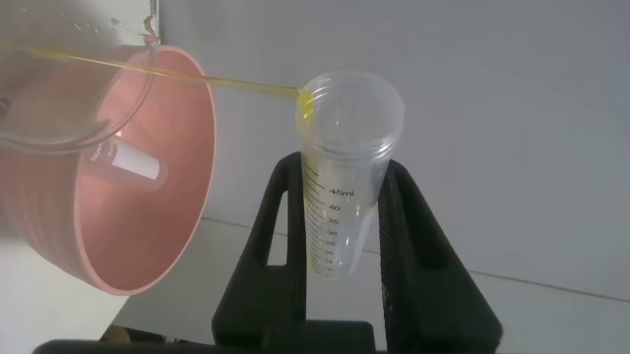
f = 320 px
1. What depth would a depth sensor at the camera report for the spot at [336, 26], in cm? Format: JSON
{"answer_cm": 26.4}
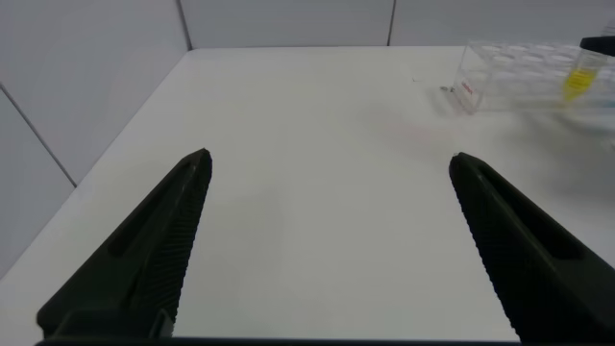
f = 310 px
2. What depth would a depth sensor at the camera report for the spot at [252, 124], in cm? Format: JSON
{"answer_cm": 41.0}
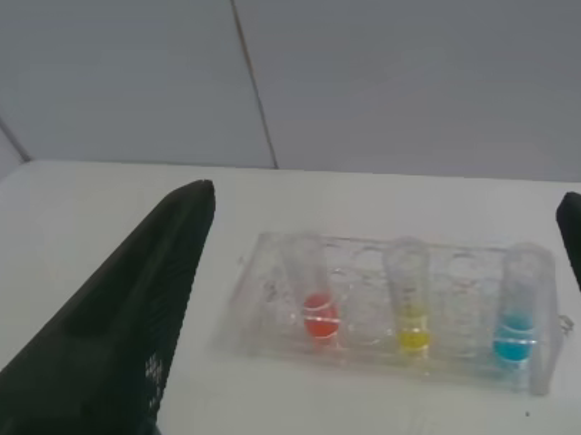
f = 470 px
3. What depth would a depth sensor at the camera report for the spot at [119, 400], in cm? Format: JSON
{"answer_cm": 7.5}
